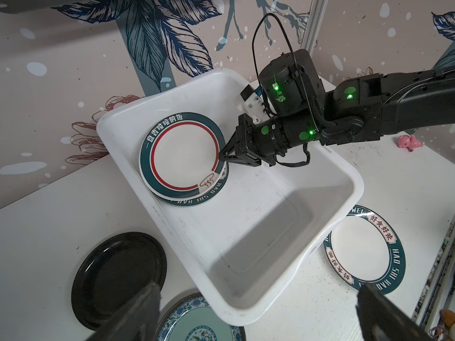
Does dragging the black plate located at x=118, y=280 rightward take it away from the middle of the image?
no
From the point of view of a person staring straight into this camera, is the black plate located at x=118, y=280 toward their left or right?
right
